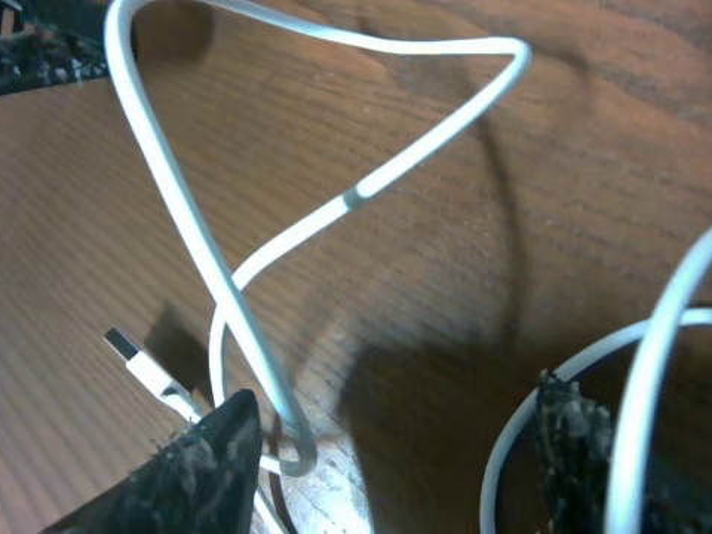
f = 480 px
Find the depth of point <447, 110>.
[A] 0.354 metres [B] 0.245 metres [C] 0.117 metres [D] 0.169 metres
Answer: [C]
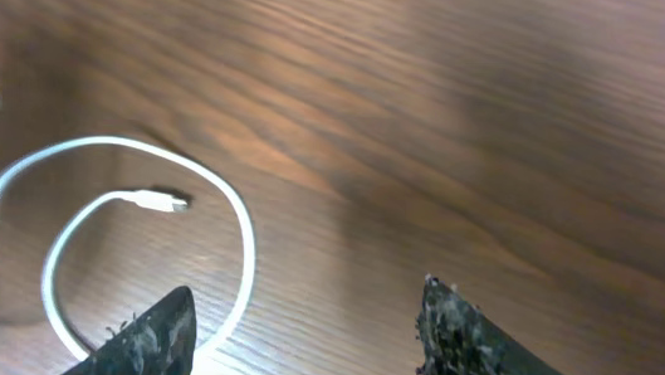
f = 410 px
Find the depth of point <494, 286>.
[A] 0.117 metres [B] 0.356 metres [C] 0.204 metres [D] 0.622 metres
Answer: [C]
